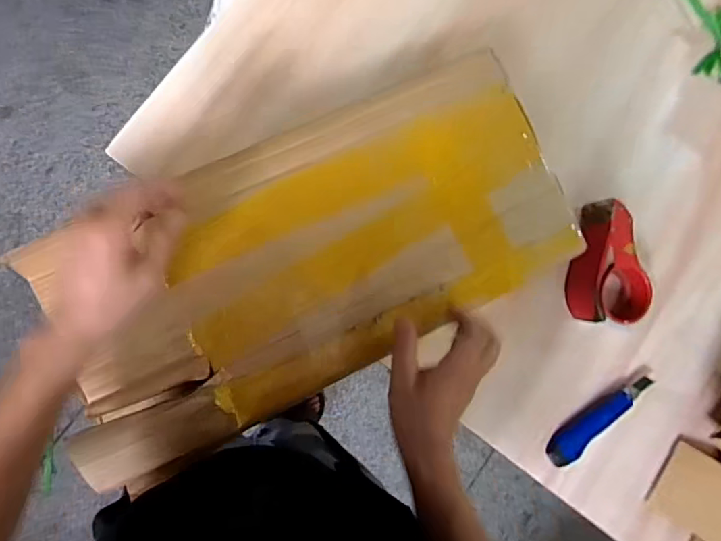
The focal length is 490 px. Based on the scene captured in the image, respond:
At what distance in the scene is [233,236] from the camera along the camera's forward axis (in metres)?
0.47

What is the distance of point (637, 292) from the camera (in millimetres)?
702

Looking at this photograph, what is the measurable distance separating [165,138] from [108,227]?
0.28 m

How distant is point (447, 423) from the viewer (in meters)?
0.46

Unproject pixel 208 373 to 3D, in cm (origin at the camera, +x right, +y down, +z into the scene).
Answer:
(-15.3, 10.3, 47.1)

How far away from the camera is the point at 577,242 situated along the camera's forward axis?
0.59m

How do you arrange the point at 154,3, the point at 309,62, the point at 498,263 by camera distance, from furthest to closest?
the point at 154,3
the point at 309,62
the point at 498,263

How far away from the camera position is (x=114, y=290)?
13.63 inches

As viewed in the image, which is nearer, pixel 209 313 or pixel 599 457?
pixel 209 313

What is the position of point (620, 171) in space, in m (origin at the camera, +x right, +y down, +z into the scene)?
(0.373, -0.145, 0.785)

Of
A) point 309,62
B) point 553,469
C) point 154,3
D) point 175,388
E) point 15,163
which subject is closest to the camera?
point 175,388

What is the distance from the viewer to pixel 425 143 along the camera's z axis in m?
0.55

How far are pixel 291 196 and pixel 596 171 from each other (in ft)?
1.60

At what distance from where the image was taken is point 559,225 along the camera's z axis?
590mm

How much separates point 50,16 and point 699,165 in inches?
58.10

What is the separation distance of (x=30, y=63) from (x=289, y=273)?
3.999 ft

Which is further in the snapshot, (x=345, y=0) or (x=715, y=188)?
(x=715, y=188)

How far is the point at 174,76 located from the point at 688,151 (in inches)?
28.83

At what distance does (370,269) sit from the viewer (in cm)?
52.0

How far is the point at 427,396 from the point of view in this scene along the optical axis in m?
0.45

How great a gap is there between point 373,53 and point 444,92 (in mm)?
171

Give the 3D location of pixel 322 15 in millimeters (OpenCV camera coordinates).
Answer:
(-55, -339, 655)

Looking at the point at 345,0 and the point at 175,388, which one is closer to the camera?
the point at 175,388
